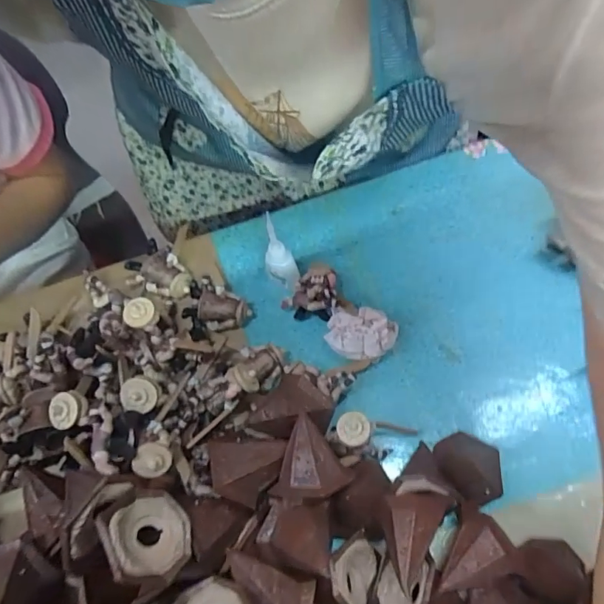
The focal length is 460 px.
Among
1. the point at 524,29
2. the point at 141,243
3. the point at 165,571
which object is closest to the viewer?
the point at 524,29

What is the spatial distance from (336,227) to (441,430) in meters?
0.242

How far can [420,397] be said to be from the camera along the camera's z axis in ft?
1.361

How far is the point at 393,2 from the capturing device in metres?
0.195

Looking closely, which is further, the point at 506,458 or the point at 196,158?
the point at 196,158

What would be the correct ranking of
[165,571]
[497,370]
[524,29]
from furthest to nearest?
[497,370] → [165,571] → [524,29]

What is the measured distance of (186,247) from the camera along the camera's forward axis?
19.68 inches

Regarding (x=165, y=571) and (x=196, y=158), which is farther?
(x=196, y=158)

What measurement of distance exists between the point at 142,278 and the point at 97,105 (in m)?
0.500

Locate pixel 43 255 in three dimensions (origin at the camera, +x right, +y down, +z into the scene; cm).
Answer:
(-36.3, -5.9, 70.7)

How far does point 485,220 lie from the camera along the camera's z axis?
1.632ft

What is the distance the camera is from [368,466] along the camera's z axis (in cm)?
37.3

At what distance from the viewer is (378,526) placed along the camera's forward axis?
1.099 feet

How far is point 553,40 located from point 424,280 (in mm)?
334

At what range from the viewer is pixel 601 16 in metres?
0.134

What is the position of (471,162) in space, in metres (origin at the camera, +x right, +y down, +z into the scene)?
(0.197, -0.156, 0.535)

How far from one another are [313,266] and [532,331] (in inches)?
8.96

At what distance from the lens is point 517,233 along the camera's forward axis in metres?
0.488

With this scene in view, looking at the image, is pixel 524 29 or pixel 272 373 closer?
pixel 524 29

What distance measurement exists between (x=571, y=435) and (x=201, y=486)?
33.0 centimetres

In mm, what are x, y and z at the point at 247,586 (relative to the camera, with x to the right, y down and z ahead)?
(-37, 194, 290)

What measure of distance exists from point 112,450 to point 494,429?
0.319 m

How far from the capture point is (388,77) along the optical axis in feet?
0.731
